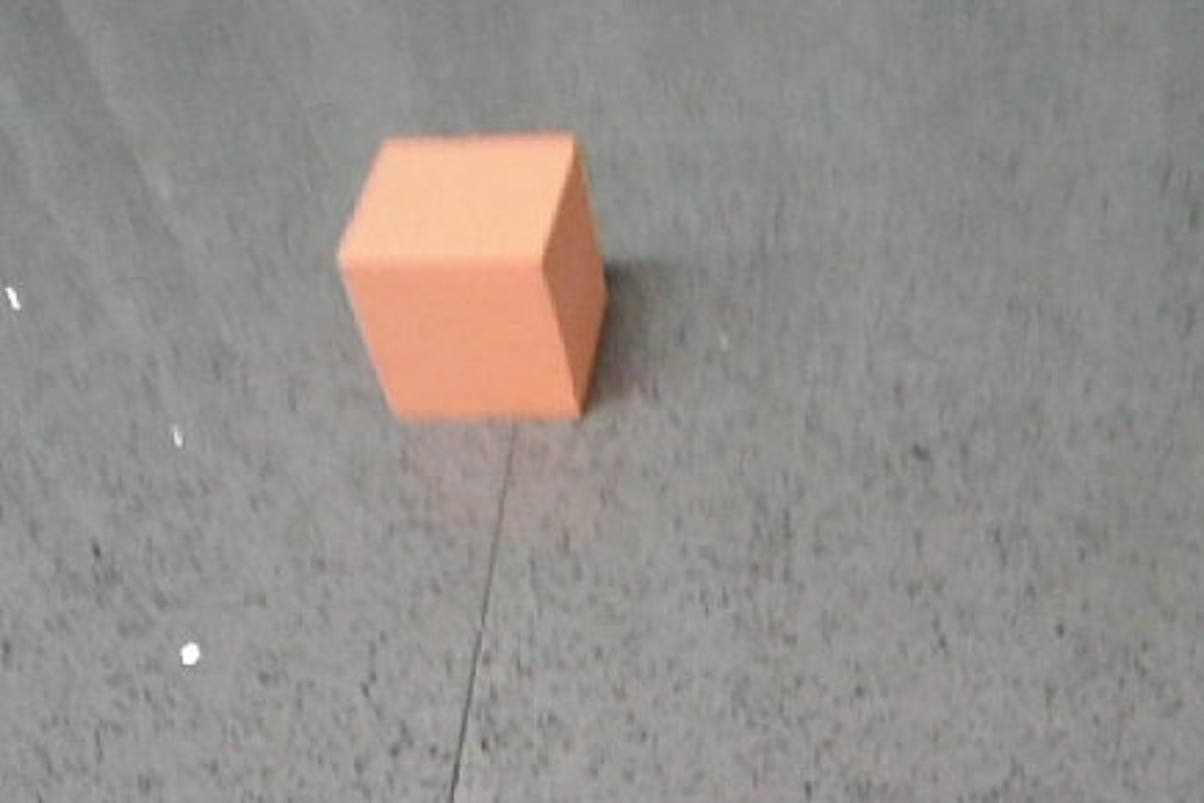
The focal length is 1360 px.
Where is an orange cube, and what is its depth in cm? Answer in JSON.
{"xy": [471, 269], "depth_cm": 38.3}
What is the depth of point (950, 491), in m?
0.39
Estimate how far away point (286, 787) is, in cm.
34.7
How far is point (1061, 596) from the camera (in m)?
0.36
